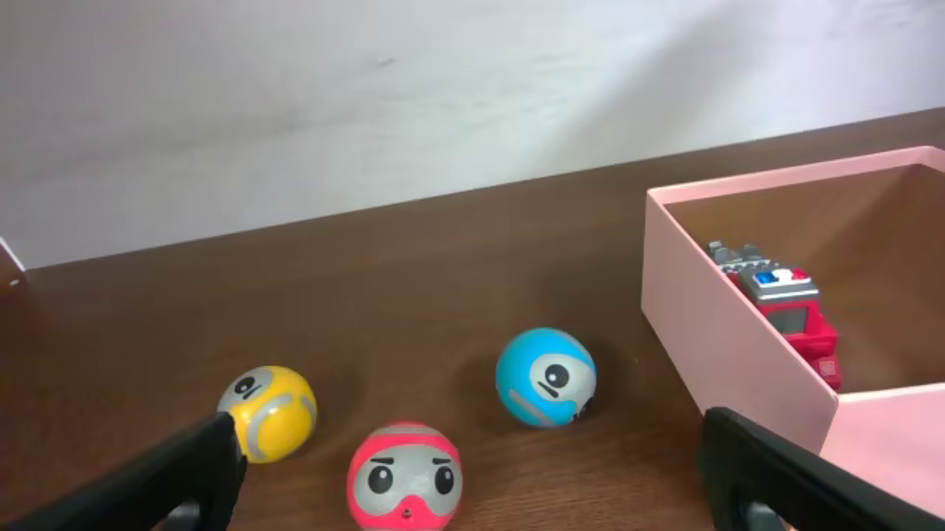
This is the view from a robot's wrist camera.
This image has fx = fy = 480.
Along the image's vertical axis, the box @ column 842, row 219 is displaced from the blue ball @ column 547, row 370 in this direction: up.
Considering only the image's vertical axis, the way the box @ column 842, row 219 lies from the yellow ball @ column 267, row 400 is up.
If the yellow ball @ column 267, row 400 were picked up and set down at the box @ column 842, row 219, it would have traveled across the image to the right.
Carrying the blue ball @ column 547, row 370 to the box @ column 842, row 219 means a horizontal move to the right in the frame.
